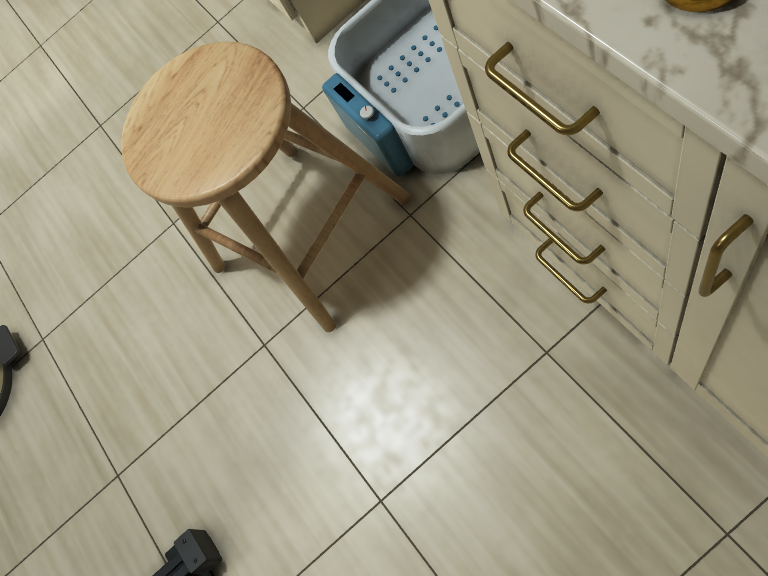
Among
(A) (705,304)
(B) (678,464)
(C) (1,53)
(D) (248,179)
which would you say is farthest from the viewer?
(C) (1,53)

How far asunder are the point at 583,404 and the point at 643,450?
120 mm

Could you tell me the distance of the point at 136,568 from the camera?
137.6cm

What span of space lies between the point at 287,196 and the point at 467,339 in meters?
0.53

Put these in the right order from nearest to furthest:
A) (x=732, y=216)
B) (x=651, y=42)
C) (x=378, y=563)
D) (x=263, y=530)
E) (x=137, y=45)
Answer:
(x=651, y=42) → (x=732, y=216) → (x=378, y=563) → (x=263, y=530) → (x=137, y=45)

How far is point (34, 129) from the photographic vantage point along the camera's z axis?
1890 mm

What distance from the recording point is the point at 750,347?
79.8 cm

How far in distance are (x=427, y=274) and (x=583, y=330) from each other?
0.32m

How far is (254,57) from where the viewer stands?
113.2 centimetres

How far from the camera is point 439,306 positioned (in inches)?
54.25

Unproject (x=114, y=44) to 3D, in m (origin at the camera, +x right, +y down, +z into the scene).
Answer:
(-0.721, -0.652, 1.913)

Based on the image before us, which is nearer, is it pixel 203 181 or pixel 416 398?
pixel 203 181

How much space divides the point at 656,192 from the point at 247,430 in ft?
3.18

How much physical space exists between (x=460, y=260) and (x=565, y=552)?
1.830 ft

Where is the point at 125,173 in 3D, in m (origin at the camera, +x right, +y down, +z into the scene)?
(-0.629, -0.279, 1.740)

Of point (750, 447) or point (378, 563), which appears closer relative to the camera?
point (750, 447)

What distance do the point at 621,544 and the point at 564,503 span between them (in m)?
0.11

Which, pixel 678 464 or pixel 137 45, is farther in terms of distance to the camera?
pixel 137 45

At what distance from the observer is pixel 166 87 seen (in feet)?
3.83

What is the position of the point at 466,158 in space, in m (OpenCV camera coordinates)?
(0.167, -0.263, 1.449)

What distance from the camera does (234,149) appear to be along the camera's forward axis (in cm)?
108.1

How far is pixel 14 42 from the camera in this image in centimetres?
204.1

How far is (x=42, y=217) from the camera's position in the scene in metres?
1.77
